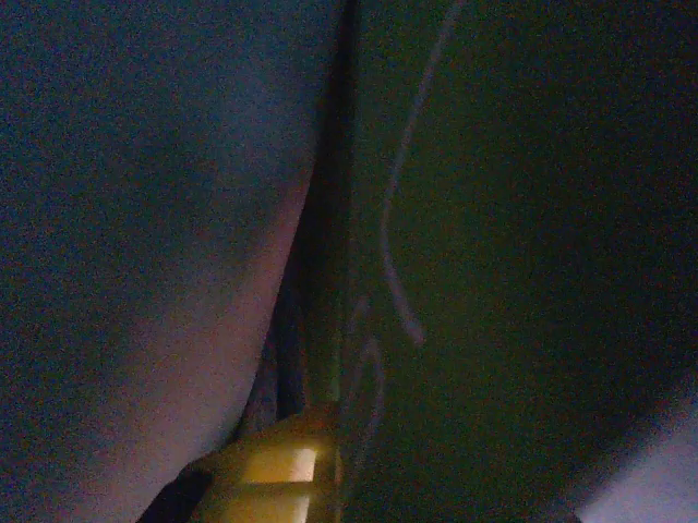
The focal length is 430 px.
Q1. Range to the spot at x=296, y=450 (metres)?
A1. 0.071 meters

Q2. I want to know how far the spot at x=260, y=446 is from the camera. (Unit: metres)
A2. 0.071 meters

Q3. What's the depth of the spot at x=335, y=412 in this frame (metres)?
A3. 0.083 meters

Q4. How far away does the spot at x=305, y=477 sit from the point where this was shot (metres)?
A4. 0.071 meters

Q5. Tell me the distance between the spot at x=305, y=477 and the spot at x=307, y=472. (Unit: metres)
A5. 0.001 meters

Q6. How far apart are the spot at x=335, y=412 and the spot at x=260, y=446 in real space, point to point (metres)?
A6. 0.017 meters

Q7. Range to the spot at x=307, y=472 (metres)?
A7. 0.072 meters

